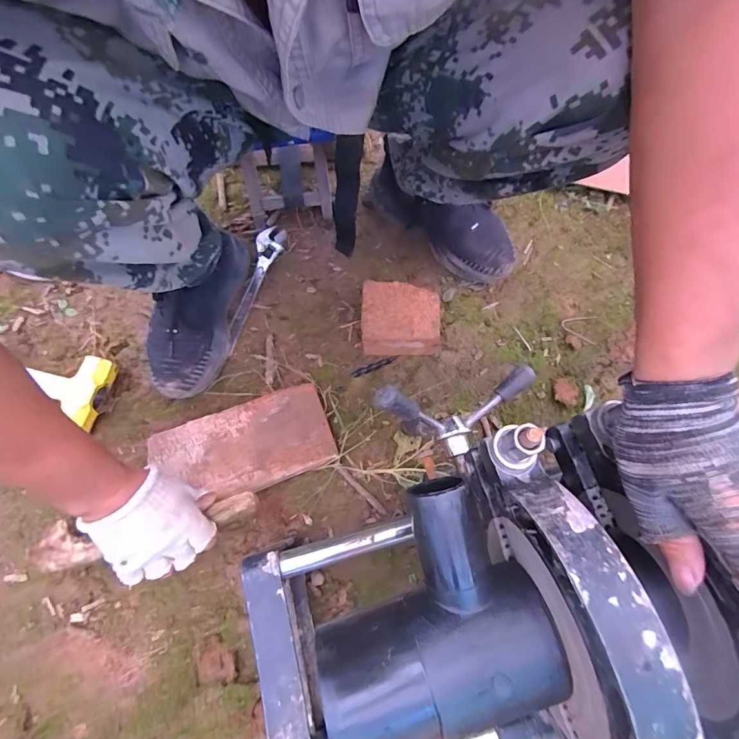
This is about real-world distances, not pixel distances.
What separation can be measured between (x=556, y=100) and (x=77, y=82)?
0.292 meters

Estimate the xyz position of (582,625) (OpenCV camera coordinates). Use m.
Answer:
(0.124, 0.148, 0.243)

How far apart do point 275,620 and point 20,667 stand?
0.382 metres

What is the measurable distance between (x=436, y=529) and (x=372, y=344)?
35.0cm

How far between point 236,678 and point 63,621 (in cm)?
23.9

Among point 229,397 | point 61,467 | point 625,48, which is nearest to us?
point 625,48

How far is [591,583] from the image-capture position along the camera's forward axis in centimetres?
23.7

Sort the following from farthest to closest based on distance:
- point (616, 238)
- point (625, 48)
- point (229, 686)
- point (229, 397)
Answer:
point (616, 238) → point (229, 397) → point (229, 686) → point (625, 48)

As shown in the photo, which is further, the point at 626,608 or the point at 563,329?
the point at 563,329

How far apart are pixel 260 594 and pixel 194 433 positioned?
9.74 inches

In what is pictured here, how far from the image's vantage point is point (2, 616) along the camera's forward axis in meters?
0.534

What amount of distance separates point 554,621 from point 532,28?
39.5 centimetres

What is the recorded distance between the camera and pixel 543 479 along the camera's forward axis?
30.6 cm

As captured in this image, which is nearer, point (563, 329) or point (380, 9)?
point (380, 9)

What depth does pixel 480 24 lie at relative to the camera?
29.9cm

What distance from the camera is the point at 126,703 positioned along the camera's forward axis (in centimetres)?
50.3

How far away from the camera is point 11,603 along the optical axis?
1.768 feet

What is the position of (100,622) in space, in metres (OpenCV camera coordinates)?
(-0.338, 0.318, 0.532)

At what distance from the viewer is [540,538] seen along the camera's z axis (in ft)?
0.922

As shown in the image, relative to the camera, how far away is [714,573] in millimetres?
256

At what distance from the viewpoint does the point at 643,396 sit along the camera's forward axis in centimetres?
25.6

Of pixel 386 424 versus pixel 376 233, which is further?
pixel 376 233

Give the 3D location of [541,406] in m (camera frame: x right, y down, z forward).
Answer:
(0.251, 0.054, 0.607)
